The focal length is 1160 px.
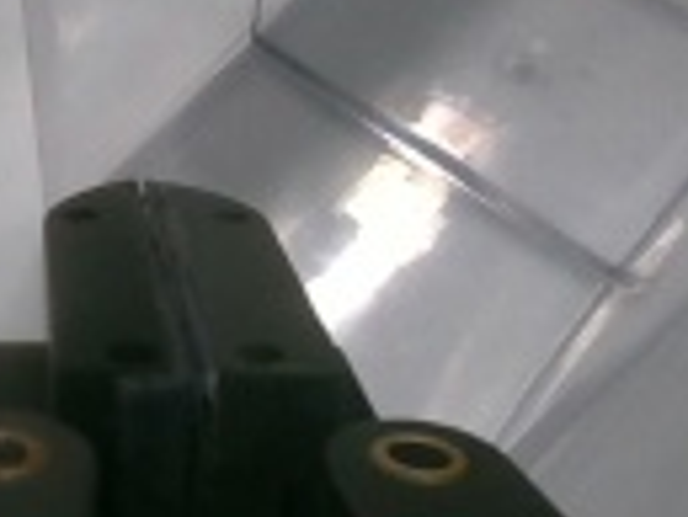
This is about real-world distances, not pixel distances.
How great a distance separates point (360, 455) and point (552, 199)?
0.241ft

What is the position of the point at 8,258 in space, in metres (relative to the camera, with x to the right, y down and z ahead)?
(-0.040, 0.000, 0.136)

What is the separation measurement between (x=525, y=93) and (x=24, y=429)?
0.10m

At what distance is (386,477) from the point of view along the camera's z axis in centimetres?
8.0

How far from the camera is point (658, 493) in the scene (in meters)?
0.13

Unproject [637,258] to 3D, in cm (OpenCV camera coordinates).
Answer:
(3.3, 0.1, 14.7)

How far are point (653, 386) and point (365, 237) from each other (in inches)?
1.42

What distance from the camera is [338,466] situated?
3.19 inches

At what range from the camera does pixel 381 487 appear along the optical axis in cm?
7.9

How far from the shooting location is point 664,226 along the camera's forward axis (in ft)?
0.49

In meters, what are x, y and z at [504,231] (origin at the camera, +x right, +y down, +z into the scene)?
(0.018, -0.003, 0.147)

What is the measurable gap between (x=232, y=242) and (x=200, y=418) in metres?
0.03

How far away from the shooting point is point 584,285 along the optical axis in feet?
0.47

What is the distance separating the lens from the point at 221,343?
9.1 centimetres

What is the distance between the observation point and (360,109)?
154 mm

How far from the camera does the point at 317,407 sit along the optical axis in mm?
89
